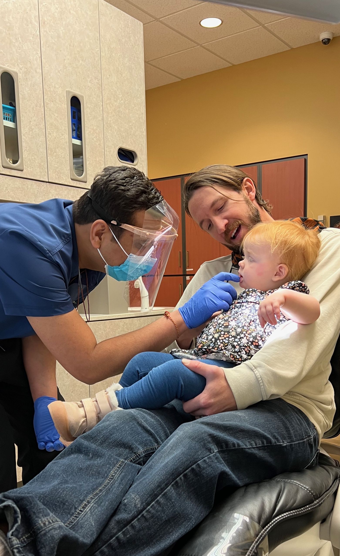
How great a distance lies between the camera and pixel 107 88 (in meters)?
2.75

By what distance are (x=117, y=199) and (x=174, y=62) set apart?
3972 mm

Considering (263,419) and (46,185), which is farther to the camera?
(46,185)

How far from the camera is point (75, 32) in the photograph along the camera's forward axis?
2.54 metres

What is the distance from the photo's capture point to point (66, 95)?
250cm

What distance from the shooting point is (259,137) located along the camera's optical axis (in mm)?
4699

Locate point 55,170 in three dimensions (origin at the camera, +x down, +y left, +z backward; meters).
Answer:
(-0.60, 0.64, -2.46)

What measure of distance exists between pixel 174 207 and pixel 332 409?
13.8 ft

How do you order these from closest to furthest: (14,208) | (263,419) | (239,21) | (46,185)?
(263,419) → (14,208) → (46,185) → (239,21)

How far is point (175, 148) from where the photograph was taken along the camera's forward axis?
5.30m

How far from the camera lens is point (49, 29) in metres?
2.42

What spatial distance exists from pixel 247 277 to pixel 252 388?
0.41 m

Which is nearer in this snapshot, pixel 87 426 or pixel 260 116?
pixel 87 426

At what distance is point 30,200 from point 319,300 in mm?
1698

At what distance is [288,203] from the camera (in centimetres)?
454

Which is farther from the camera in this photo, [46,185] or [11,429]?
[46,185]

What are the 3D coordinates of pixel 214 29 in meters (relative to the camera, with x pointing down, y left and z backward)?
(-2.31, -0.42, -4.08)

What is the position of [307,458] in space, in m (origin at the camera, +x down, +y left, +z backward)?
(0.44, -0.33, -1.06)

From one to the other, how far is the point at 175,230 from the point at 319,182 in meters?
3.30

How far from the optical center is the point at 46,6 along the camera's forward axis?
7.84 feet

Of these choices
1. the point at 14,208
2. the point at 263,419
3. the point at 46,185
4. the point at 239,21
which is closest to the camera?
the point at 263,419

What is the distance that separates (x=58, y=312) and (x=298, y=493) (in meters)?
0.76

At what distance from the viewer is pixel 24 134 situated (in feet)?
7.56
